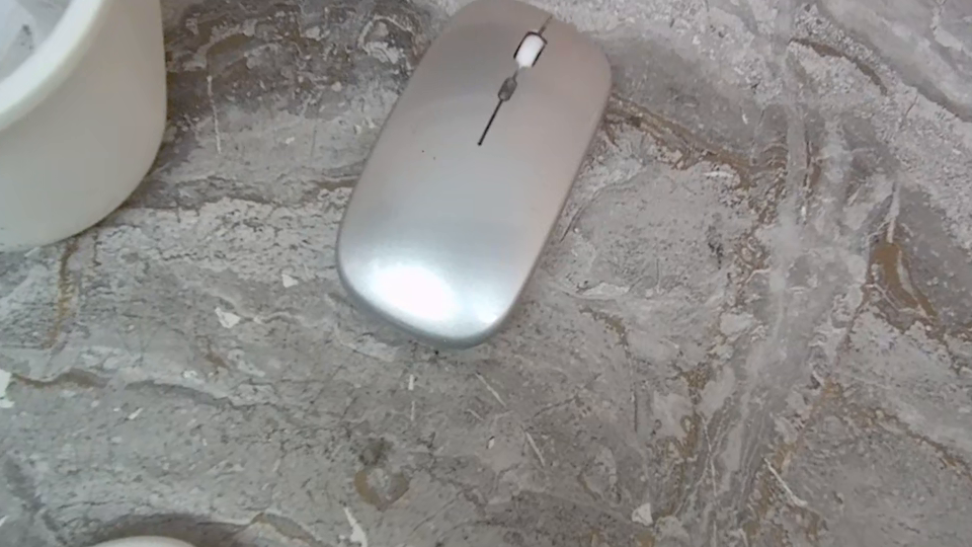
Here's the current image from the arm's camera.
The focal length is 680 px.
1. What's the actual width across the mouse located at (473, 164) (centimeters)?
5.7
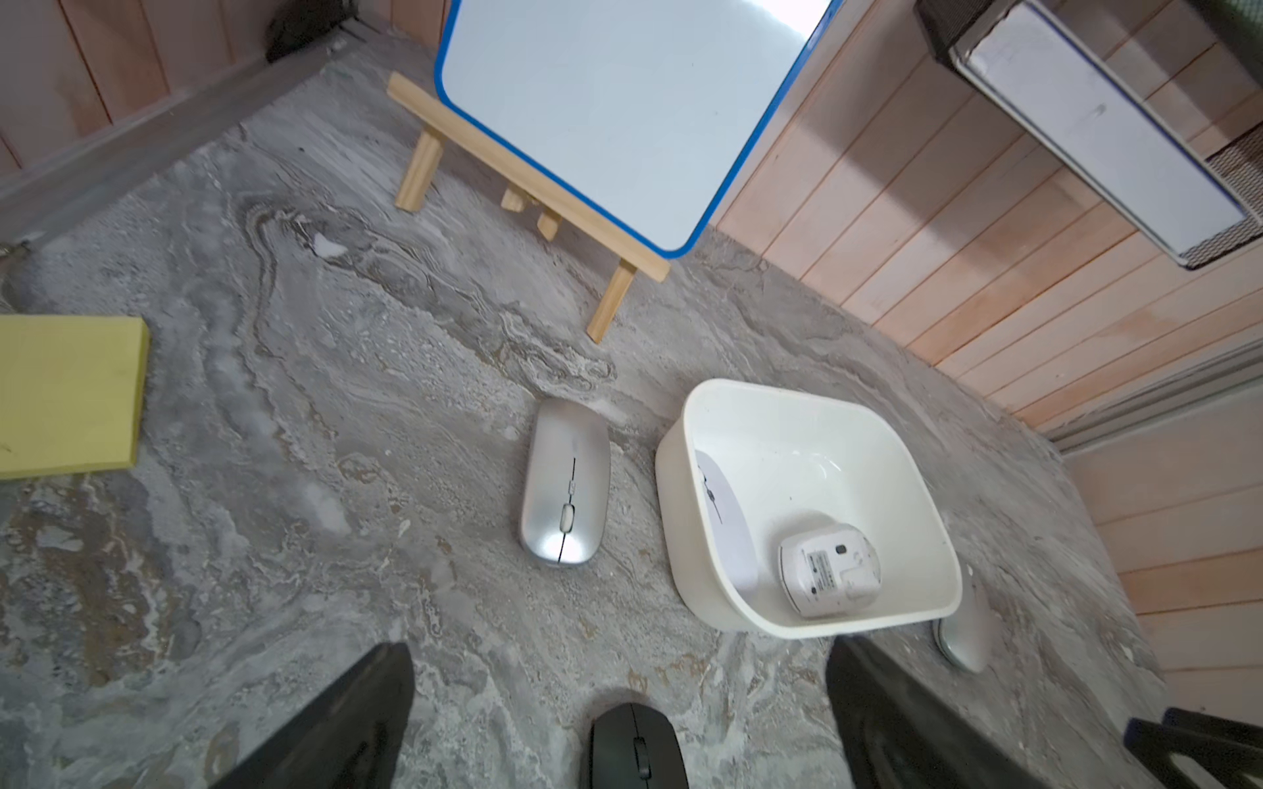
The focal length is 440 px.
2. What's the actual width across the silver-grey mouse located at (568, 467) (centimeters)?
5.3
